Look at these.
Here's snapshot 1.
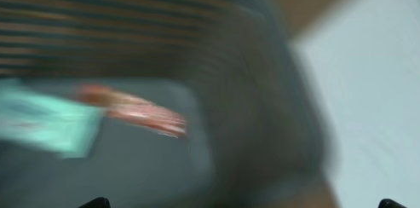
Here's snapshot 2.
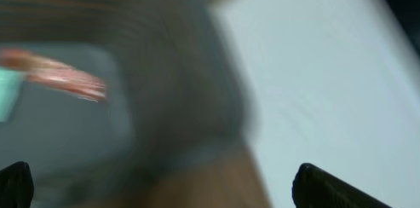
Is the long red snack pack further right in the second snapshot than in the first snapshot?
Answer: No
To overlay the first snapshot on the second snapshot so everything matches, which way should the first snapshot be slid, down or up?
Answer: Up
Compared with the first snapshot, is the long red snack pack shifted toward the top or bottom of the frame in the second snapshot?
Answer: Top
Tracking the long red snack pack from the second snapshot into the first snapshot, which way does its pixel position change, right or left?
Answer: Right
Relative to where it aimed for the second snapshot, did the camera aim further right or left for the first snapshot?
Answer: Left
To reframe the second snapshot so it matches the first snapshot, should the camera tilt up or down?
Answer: Up
